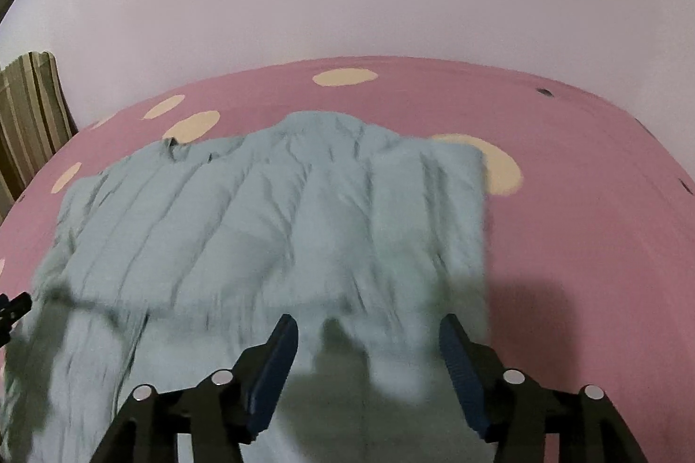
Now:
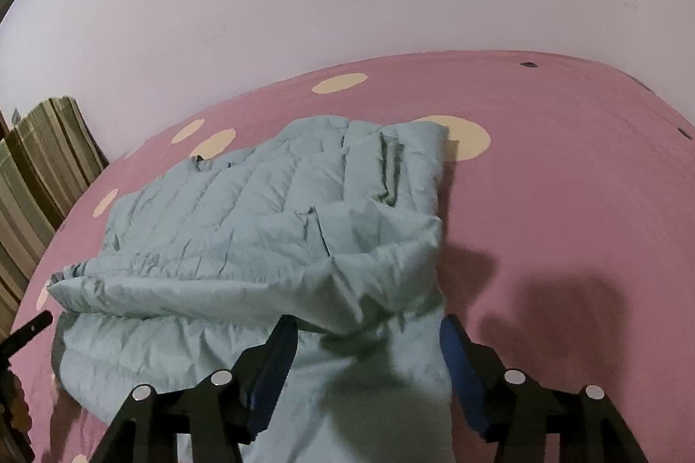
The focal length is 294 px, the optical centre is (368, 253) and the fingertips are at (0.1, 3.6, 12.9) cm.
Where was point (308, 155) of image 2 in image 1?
[322, 165]
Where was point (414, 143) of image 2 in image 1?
[460, 173]
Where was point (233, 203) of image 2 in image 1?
[220, 218]
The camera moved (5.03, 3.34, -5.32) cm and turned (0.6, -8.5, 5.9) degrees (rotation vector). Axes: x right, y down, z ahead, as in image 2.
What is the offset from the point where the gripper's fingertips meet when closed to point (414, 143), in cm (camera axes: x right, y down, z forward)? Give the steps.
Match in image 1: (460, 173)
Lens distortion: small
Corrected for the turn = (460, 173) rotated by (-0.6, 8.5, -5.9) degrees = (501, 160)
Parallax in x = 501 - 414 = 87 px
Pixels from centre = 501 - 368 = 133 px
Depth = (focal length * move right - pixels from centre * move ahead) / parallax = (294 * 5.03 - 133 * (-5.32)) / 87 = (1478.82 - (-707.56)) / 87 = 2186.38 / 87 = 25.1 cm
Right of the camera: about 4.3 cm
Down from the camera: about -10.0 cm
From the fingertips = (right, down, depth) - fingertips = (4.3, -10.0, 25.1) - (0.1, 3.6, 12.9) = (4.2, -13.6, 12.2) cm
Between the fingers? no
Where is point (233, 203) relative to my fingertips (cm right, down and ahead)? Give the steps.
Match in image 1: (220, 218)
Lens distortion: large, but it has little effect on this depth
Corrected for the turn = (220, 218) rotated by (-0.6, 8.5, -5.9) degrees = (269, 235)
Parallax in x = 269 - 233 = 36 px
Pixels from centre = 269 - 368 = -99 px
Depth = (focal length * move right - pixels from centre * move ahead) / parallax = (294 * 5.03 - (-99) * (-5.32)) / 36 = (1478.82 - 526.68) / 36 = 952.14 / 36 = 26.4 cm
Right of the camera: about -13.2 cm
Down from the camera: about -4.9 cm
From the fingertips = (right, down, depth) - fingertips = (-13.2, -4.9, 26.4) - (0.1, 3.6, 12.9) = (-13.3, -8.5, 13.5) cm
Between the fingers? no
